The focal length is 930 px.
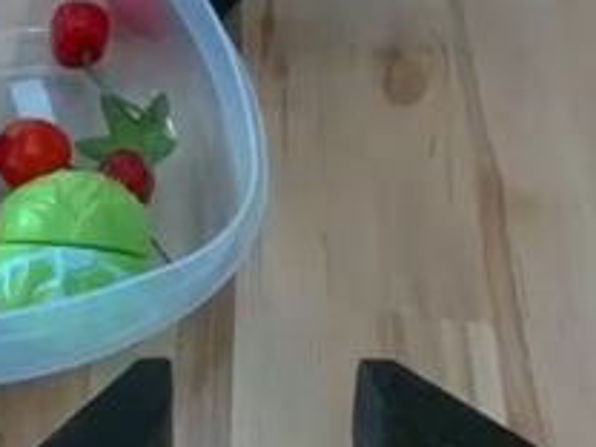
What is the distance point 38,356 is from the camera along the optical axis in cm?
25.1

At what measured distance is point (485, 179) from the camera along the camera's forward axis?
35.3 cm

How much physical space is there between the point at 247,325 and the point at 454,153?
0.111 metres

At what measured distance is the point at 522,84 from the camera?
384 millimetres

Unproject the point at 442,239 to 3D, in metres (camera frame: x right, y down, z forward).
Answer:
(0.050, 0.006, 0.334)

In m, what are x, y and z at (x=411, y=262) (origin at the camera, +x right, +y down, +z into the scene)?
(0.038, 0.014, 0.326)

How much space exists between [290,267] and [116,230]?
0.072 metres

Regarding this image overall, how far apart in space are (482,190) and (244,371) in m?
0.117

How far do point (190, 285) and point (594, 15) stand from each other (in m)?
0.242

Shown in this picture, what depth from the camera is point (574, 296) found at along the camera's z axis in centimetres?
33.0

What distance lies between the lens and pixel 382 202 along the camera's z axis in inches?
13.31

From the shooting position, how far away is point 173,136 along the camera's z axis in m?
0.332

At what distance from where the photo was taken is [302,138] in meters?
0.348

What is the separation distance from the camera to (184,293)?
26.4 centimetres

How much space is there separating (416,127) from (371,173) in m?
0.031

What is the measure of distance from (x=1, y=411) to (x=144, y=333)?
0.051 m

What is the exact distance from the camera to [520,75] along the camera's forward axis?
38.6 cm

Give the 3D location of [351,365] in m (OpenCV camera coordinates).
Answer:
(0.016, 0.045, 0.299)
